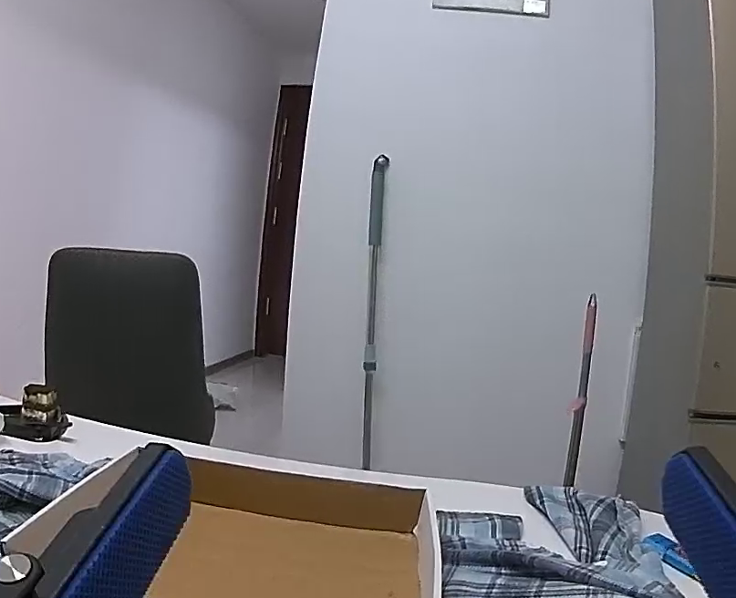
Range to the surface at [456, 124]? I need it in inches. Approximately 56.1 in.
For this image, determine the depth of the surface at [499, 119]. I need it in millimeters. Approximately 1399 mm.
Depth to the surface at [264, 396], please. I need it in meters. Approximately 3.480 m.
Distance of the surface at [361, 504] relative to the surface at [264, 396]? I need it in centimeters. Approximately 317.5 cm.
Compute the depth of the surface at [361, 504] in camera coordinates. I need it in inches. Approximately 16.0 in.
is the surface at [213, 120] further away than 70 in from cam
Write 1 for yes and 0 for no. 1
